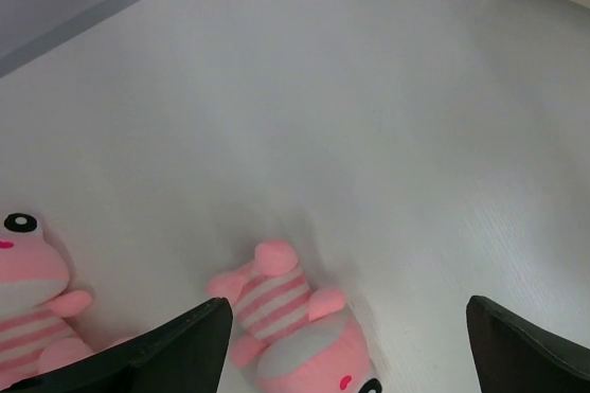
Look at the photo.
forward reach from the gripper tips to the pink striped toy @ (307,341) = 11 cm
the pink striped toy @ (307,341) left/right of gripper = left
